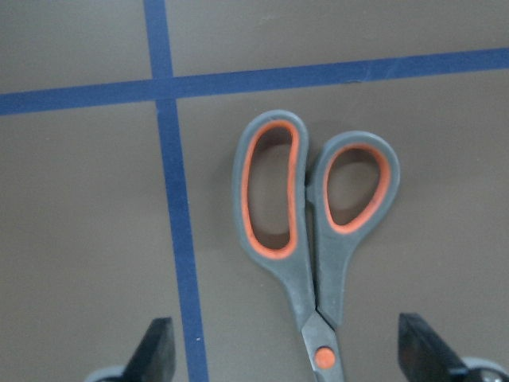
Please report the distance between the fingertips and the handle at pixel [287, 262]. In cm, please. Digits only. 3.1
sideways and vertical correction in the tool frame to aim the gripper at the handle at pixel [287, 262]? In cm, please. right: 0.3; up: 2.2
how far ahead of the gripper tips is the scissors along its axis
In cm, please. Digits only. 2.1
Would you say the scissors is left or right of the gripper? right
